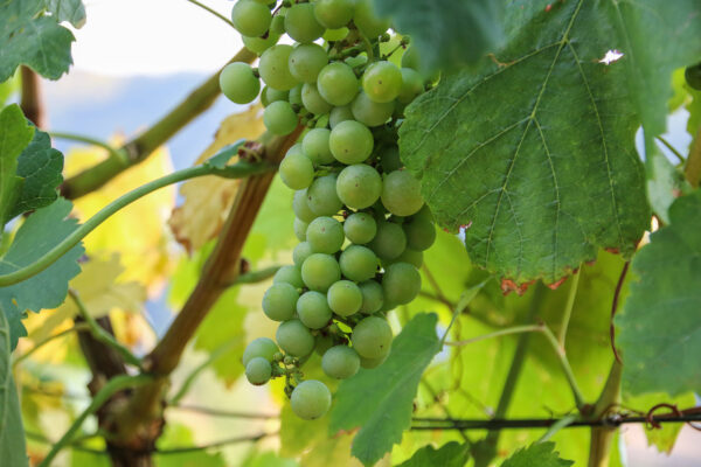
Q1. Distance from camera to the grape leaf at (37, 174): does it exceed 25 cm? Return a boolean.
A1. True

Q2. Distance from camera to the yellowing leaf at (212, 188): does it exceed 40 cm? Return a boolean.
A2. True

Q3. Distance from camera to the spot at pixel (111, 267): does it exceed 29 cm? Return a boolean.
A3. True

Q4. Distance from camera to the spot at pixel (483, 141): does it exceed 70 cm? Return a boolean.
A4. False

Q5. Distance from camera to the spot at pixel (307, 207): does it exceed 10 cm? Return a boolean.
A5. True

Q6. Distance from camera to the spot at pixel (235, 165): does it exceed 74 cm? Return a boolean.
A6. False

